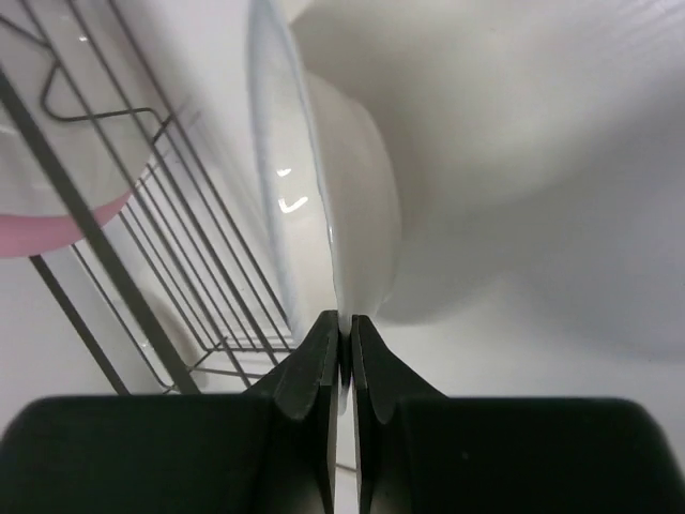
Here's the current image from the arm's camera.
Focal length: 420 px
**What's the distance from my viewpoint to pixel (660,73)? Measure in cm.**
roughly 12.6 cm

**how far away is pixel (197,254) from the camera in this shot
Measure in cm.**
roughly 40.8 cm

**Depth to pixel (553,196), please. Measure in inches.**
roughly 6.5 in

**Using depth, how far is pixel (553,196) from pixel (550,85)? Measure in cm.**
roughly 4.2 cm

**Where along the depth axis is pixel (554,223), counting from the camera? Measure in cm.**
roughly 16.9 cm

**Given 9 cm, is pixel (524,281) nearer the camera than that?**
nope

